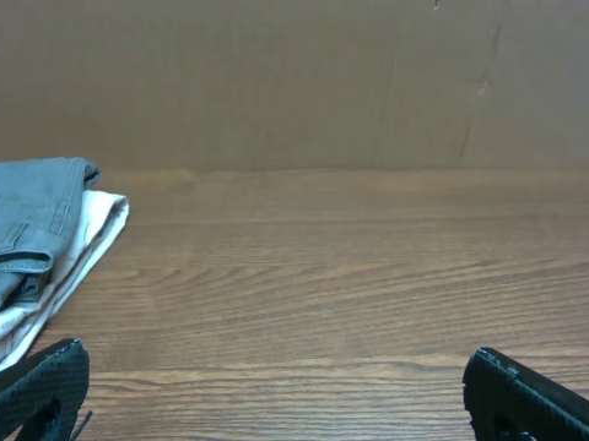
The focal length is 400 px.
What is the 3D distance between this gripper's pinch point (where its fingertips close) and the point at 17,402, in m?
0.05

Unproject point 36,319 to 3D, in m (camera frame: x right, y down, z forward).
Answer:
(-0.200, 0.076, 0.299)

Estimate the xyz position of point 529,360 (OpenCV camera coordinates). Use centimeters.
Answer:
(18.3, 11.0, 31.4)

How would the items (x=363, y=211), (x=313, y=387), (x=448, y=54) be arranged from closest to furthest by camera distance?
(x=313, y=387) < (x=363, y=211) < (x=448, y=54)

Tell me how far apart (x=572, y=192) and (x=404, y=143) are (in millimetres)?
251

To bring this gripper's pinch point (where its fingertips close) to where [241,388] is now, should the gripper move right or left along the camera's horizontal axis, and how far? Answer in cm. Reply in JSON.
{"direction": "left", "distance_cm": 3.3}

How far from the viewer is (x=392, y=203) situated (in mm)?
533

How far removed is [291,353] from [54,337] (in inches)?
7.35

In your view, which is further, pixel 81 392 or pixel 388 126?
pixel 388 126

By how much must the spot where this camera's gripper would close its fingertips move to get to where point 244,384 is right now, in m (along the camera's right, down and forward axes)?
(-0.031, 0.082, 0.186)

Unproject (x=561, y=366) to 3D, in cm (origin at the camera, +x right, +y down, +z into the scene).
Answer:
(20.5, 11.3, 31.0)

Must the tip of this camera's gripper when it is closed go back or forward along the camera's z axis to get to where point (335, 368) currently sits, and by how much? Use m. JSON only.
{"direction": "forward", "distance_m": 0.202}

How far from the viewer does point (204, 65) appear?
20.41 inches

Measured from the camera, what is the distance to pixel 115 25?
1.571ft

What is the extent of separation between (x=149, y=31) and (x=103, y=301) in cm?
33.9

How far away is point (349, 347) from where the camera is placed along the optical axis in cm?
31.6

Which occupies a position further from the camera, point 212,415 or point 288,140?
point 288,140

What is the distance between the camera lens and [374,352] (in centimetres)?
31.2

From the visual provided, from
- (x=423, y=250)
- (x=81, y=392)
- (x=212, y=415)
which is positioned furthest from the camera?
(x=423, y=250)

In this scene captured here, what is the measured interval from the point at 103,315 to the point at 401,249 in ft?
1.00

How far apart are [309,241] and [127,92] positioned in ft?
1.05

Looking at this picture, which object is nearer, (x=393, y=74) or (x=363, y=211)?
(x=363, y=211)

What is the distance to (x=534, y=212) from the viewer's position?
531 millimetres

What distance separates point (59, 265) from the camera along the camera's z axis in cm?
32.0

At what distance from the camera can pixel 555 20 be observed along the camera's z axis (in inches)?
21.50

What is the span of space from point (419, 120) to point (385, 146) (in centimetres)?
6.0

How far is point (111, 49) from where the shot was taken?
49.3cm
